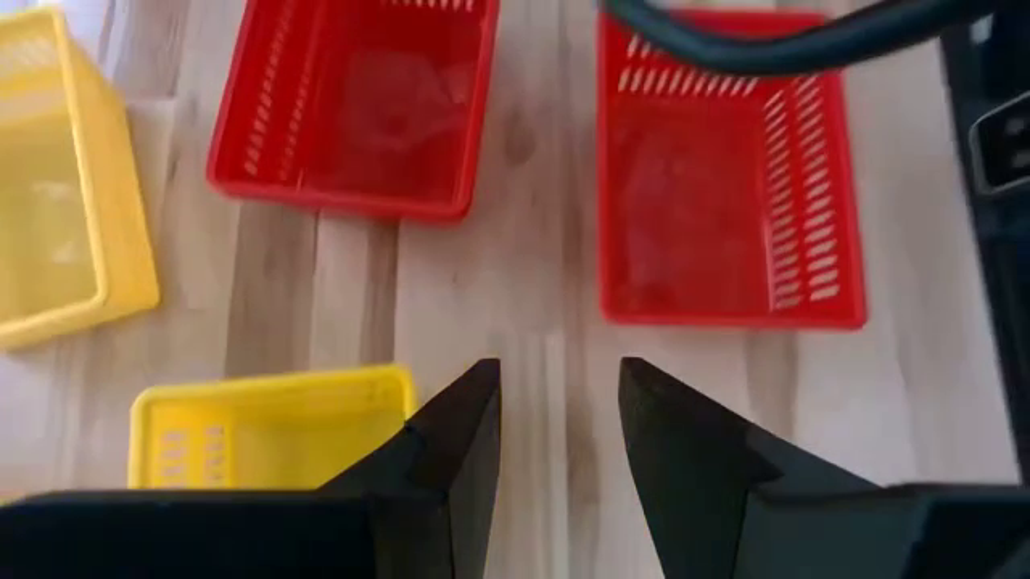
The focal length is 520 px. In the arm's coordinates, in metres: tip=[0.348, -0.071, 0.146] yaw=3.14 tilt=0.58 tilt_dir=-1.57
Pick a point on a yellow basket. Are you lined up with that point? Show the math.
Yellow basket: pixel (76, 256)
Going straight down, the gripper lands at: (540, 405)
Gap right in the image ≈ -0.249 m
Gap up in the image ≈ 0.078 m
Image right, in the arm's axes = (cos(yaw), sin(yaw)) = (cos(3.14), sin(3.14)) = (-1.000, 0.002)
Image up, in the arm's axes = (-sin(yaw), cos(yaw)) = (-0.002, -1.000)
Move = gap right × image right + gap up × image up = -0.249 × (-1.000, 0.002) + 0.078 × (-0.002, -1.000) = (0.249, -0.078) m
Target = tip + move = (0.348, -0.071) + (0.249, -0.078) = (0.597, -0.149) m
Length of the move = √(0.249² + (-0.078)²) = 0.261 m
Lined up (within 0.02 m)? 0.261 ≥ 0.02, so no
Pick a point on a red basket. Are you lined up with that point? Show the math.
Red basket: pixel (348, 131)
Going straight down, the gripper lands at: (540, 405)
Gap right in the image ≈ -0.107 m
Gap up in the image ≈ 0.151 m
Image right, in the arm's axes = (cos(yaw), sin(yaw)) = (cos(3.14), sin(3.14)) = (-1.000, 0.002)
Image up, in the arm's axes = (-sin(yaw), cos(yaw)) = (-0.002, -1.000)
Move = gap right × image right + gap up × image up = -0.107 × (-1.000, 0.002) + 0.151 × (-0.002, -1.000) = (0.107, -0.151) m
Target = tip + move = (0.348, -0.071) + (0.107, -0.151) = (0.455, -0.222) m
Length of the move = √(0.107² + (-0.151)²) = 0.185 m
Lined up (within 0.02 m)? 0.185 ≥ 0.02, so no
